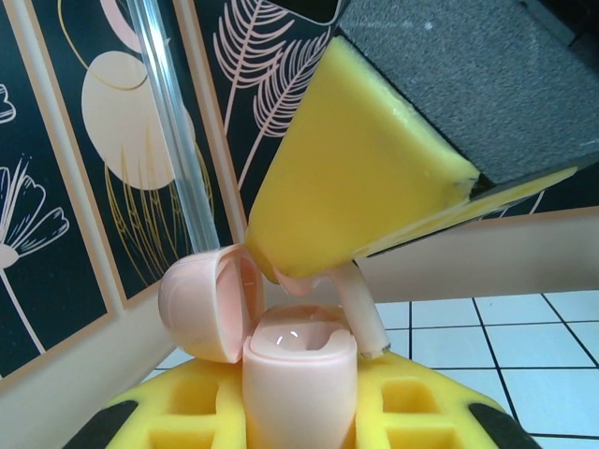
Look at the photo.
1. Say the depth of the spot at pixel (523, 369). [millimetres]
It's roughly 424 mm from the lens.
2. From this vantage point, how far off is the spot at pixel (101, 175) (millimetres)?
589 mm, roughly.
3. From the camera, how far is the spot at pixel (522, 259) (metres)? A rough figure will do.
Around 0.64 m.
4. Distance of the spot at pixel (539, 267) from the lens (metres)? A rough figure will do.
It's about 0.64 m away.
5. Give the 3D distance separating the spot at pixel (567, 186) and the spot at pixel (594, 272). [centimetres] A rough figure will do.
Around 16 cm, point to point.
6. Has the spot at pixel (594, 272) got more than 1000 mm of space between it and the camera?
no
